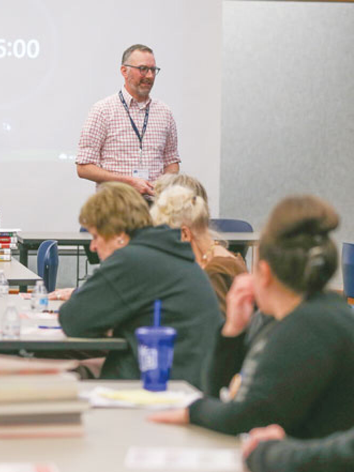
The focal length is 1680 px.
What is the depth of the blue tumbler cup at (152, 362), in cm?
426.2
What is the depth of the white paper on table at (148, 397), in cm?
405.1
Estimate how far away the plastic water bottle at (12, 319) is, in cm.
566.8
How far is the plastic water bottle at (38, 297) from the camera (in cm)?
693.4
